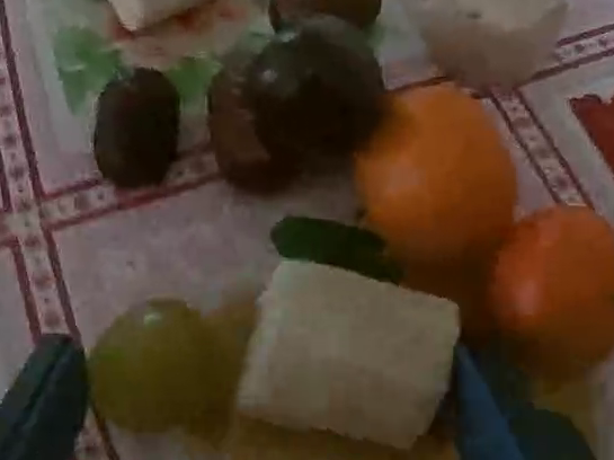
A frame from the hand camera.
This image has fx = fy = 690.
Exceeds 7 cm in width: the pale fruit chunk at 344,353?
no
